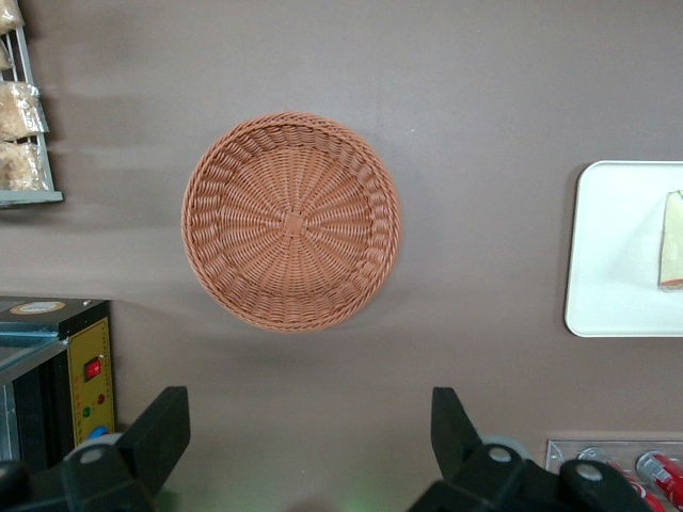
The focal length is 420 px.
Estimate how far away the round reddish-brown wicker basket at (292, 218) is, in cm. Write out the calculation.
Real size ≈ 29.0 cm
Edges: (290, 112), (290, 331)
Size in pixels = 331 − 112 = 219 px
Depth = focal length × real size ÷ size in pixels = 420 × 29.0 ÷ 219 = 55.6 cm
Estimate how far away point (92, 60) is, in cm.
56.3
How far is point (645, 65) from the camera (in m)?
0.58
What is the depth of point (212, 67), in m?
0.57
